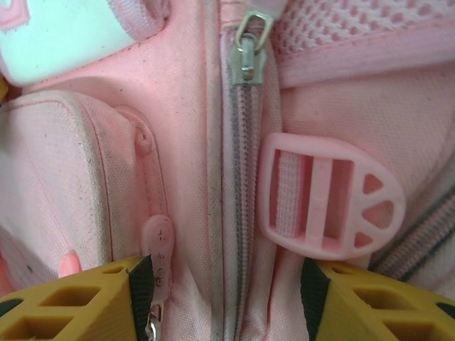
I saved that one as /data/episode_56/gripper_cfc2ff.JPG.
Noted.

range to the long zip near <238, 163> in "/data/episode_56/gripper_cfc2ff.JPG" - 8.1 cm
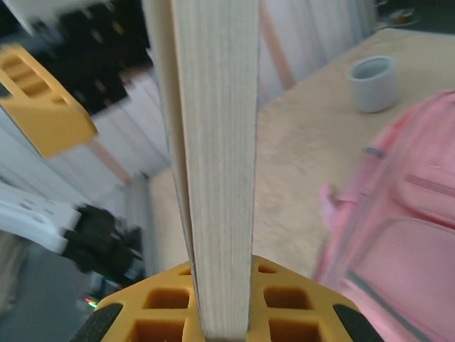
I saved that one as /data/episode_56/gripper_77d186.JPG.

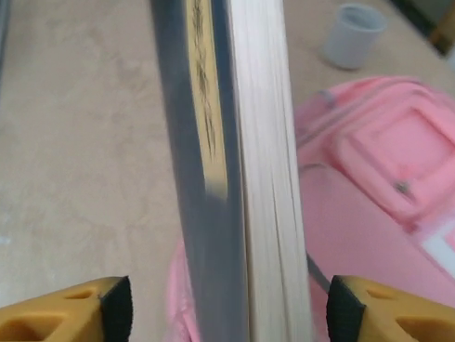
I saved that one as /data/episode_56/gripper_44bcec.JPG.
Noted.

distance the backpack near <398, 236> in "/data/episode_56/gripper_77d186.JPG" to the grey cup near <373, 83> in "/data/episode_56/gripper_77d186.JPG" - 28.2 cm
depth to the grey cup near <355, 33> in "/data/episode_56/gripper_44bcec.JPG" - 51.4 cm
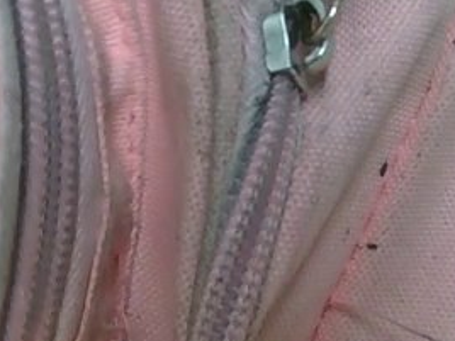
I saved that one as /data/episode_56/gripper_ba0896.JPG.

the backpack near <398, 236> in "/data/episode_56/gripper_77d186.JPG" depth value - 28.1 cm
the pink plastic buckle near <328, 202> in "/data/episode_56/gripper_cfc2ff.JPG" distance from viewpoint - 7.7 cm
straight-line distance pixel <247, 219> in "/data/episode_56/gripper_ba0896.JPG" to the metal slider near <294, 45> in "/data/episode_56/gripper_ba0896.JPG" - 2.5 cm
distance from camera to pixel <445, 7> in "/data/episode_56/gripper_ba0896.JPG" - 10.7 cm
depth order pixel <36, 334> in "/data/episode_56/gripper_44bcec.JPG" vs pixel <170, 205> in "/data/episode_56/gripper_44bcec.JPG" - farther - Pixel <170, 205> in "/data/episode_56/gripper_44bcec.JPG"
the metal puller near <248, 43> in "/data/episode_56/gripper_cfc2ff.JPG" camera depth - 7.3 cm
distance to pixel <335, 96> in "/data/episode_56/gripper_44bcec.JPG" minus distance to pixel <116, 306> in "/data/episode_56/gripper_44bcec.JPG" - 35.0 cm
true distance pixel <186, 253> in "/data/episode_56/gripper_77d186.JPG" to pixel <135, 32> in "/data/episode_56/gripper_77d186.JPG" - 39.0 cm
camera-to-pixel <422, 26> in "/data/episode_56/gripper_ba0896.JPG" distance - 10.4 cm
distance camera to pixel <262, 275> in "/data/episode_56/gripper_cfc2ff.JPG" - 9.4 cm
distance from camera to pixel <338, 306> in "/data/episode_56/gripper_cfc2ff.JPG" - 6.6 cm
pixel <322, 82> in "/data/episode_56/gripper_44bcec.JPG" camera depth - 53.5 cm
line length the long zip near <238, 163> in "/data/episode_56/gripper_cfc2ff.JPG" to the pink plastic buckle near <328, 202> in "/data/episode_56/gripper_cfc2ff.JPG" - 2.7 cm
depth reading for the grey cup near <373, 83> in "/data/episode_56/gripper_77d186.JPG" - 45.7 cm
